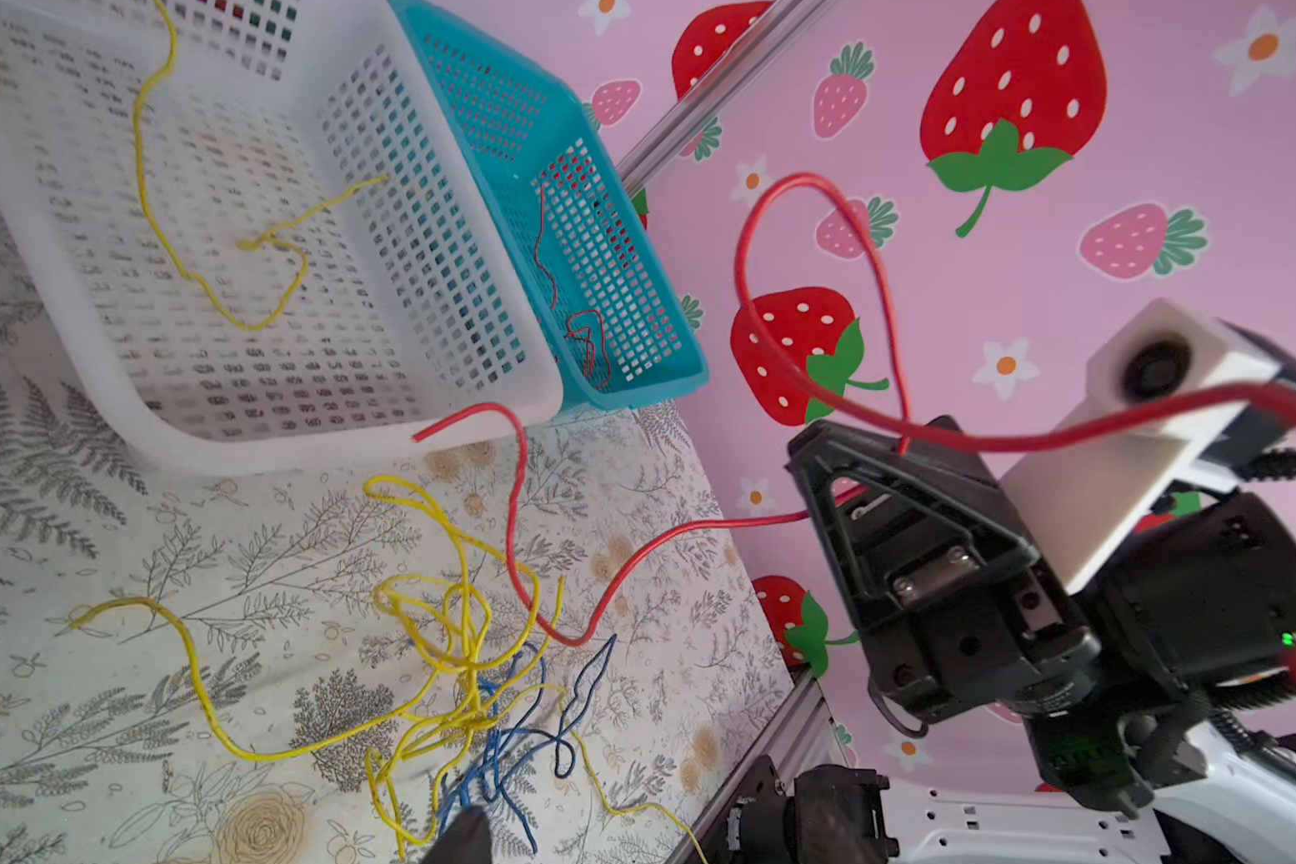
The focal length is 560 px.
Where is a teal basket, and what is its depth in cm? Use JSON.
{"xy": [533, 147], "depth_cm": 64.6}
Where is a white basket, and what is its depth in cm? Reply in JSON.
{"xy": [294, 106], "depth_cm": 43.8}
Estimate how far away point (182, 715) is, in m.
0.270
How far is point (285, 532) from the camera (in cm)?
33.5
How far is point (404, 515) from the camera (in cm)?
40.0
